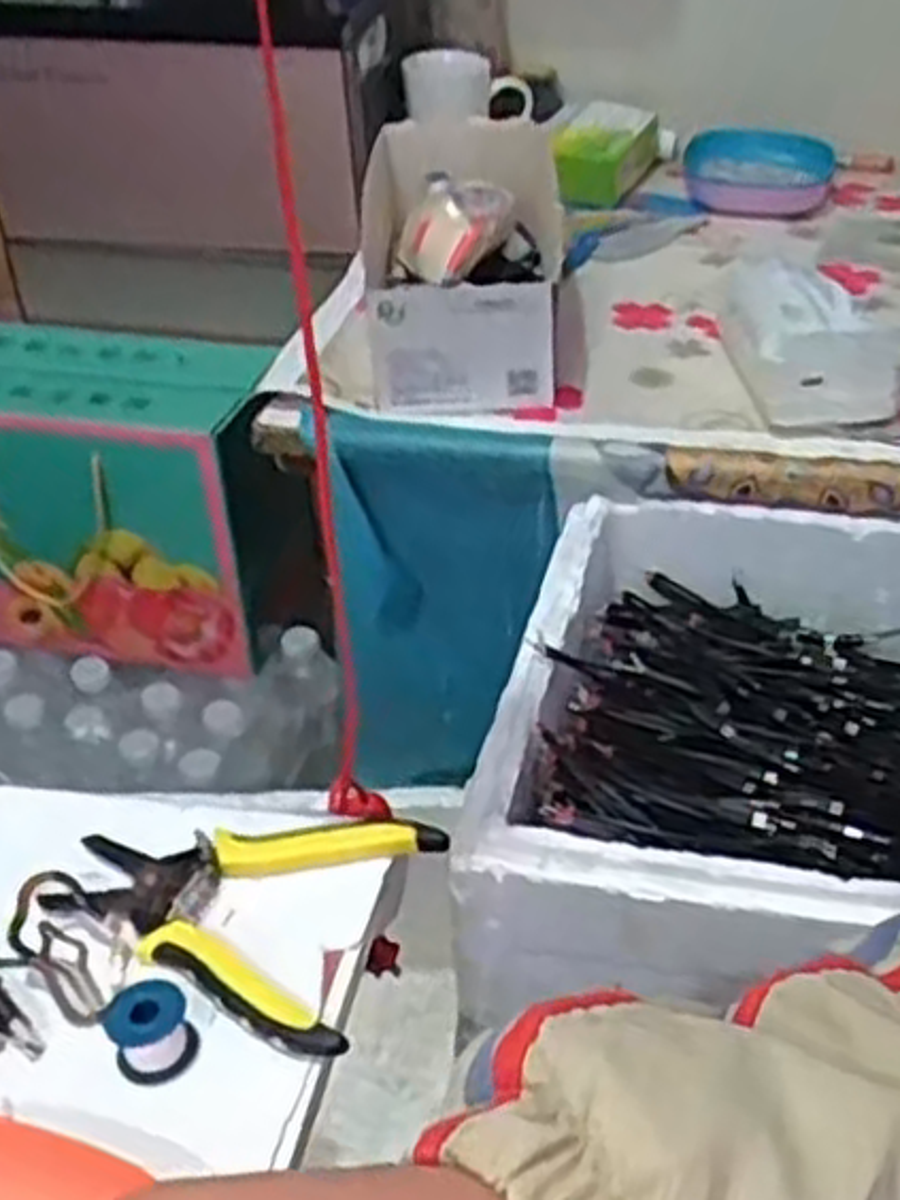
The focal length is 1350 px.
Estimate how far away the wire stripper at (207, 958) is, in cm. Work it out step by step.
Endpoints: (82, 845), (448, 845)
True size ≈ 15.6 cm
Size in the image = 448 - 82 = 366 px
Distance = focal length · true size / size in the image = 1350 · 15.6 / 366 = 57.5 cm
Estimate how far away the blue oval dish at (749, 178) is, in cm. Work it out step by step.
Endpoints: (681, 164), (835, 176)
True size ≈ 14.3 cm
Size in the image = √((835 - 681)² + (176 - 164)²) = 154 px
Distance = focal length · true size / size in the image = 1350 · 14.3 / 154 = 125.4 cm
